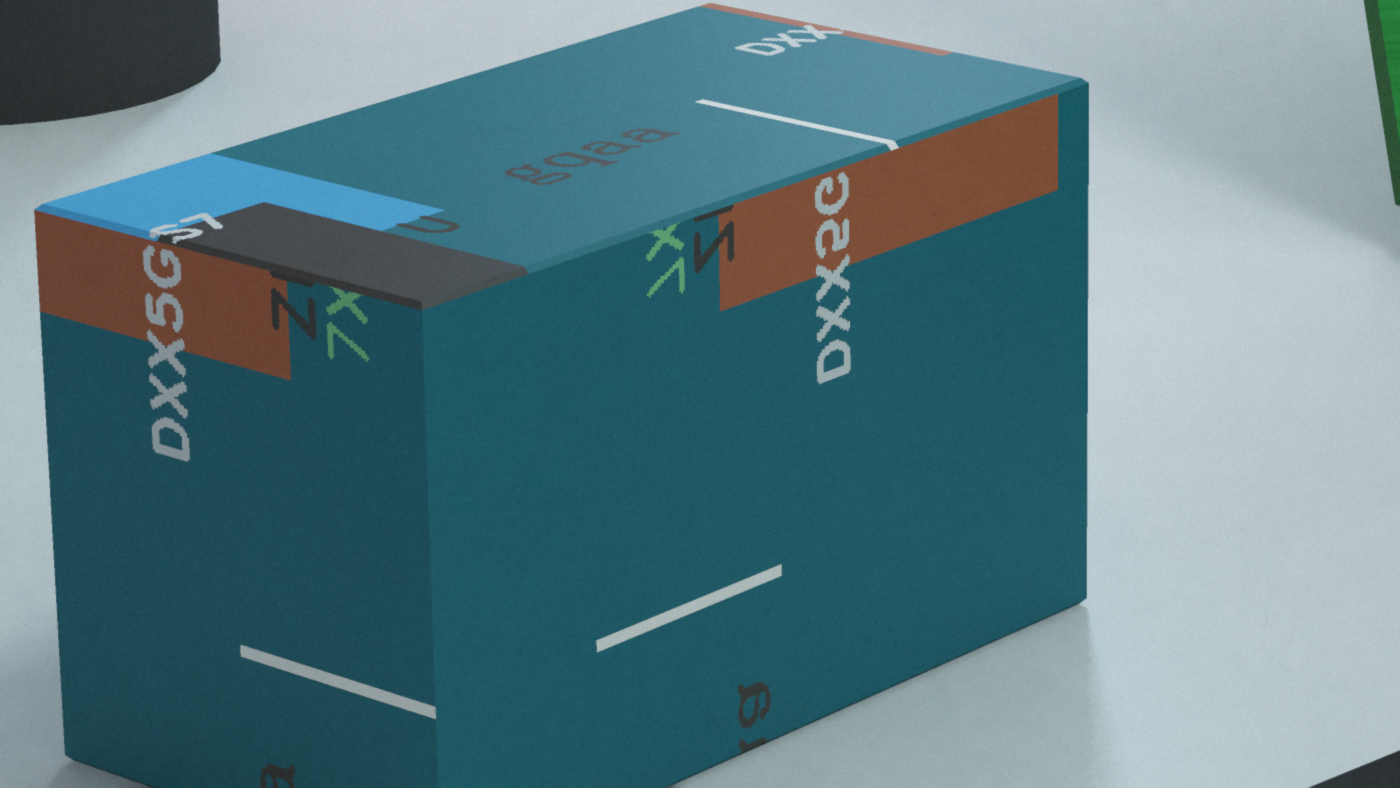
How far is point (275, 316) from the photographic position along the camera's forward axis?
2.336ft

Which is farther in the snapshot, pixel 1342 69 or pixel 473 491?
pixel 1342 69

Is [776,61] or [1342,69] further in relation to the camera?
[1342,69]

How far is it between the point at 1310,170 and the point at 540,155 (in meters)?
0.297

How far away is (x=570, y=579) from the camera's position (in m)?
0.725

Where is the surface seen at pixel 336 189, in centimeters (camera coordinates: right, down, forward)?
(-4.7, -2.7, 74.2)

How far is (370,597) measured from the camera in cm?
71.3

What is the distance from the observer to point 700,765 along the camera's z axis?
2.470ft

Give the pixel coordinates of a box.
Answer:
[568,412]

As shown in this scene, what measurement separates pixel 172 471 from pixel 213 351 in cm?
2.0

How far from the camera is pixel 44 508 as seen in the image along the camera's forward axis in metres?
0.860

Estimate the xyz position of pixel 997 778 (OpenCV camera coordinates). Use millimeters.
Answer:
(39, 51, 751)

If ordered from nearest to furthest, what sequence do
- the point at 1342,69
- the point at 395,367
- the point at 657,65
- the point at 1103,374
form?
the point at 395,367, the point at 657,65, the point at 1103,374, the point at 1342,69

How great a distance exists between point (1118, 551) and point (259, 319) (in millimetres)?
170

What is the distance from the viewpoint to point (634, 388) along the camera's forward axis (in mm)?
727

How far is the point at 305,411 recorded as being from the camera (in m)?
0.713

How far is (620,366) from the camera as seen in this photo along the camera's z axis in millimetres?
724

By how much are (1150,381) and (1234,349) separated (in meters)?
0.022
